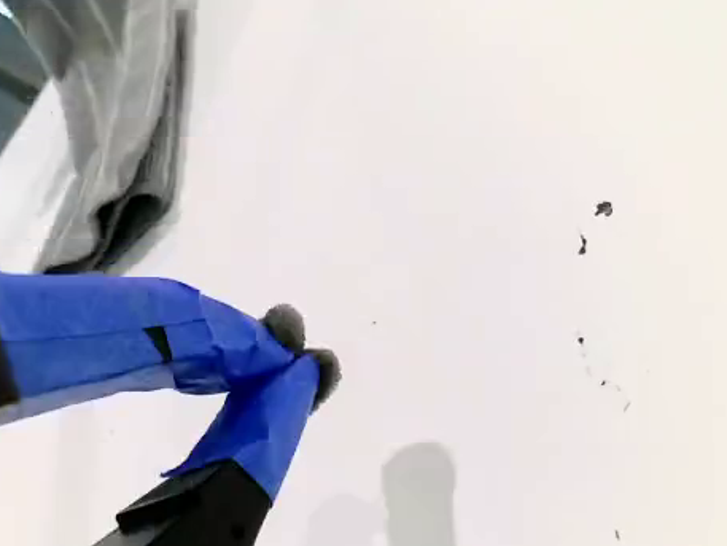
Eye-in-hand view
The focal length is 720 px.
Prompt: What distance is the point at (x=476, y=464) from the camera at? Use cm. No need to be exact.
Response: It's about 15 cm away.

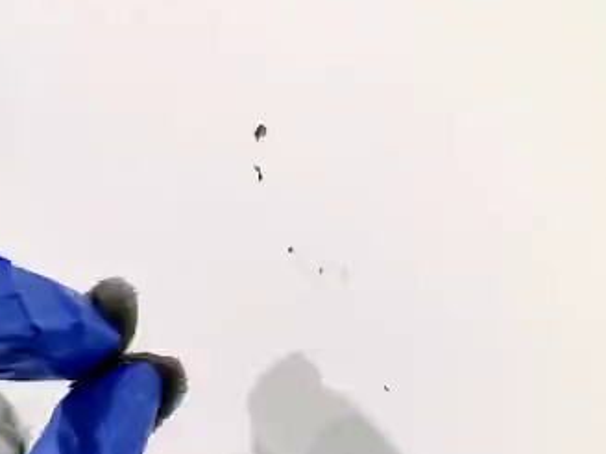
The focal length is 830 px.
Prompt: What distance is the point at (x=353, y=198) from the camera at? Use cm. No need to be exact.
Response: It's about 15 cm away.

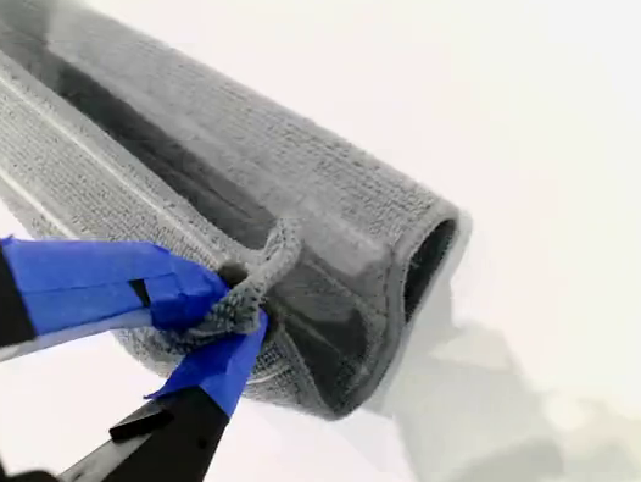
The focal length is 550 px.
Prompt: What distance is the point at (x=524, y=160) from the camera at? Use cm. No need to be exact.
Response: It's about 17 cm away.

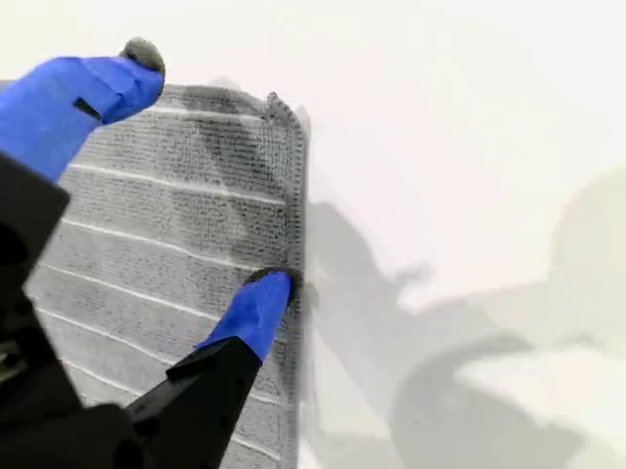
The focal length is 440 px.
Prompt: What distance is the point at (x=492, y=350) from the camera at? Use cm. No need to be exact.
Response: It's about 14 cm away.

